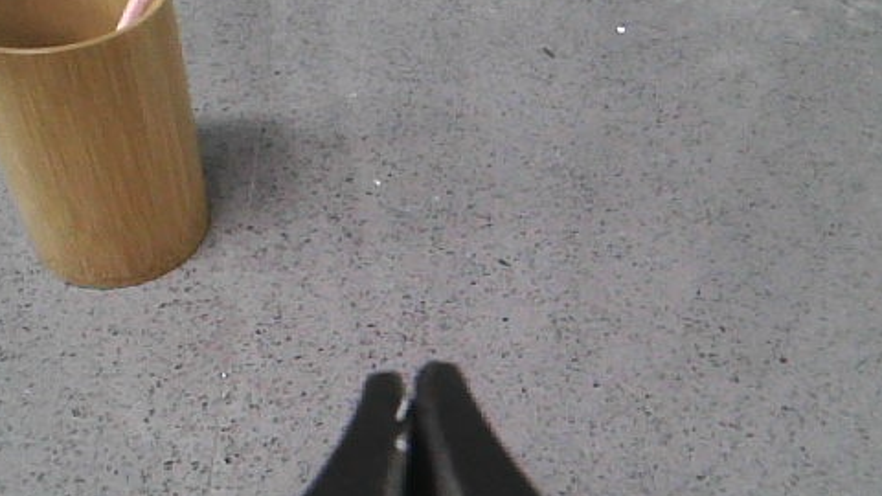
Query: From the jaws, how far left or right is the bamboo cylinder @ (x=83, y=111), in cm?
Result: left 12.4
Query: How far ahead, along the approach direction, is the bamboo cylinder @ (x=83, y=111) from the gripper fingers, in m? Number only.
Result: 0.221
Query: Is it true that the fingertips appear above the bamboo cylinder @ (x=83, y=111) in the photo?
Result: no
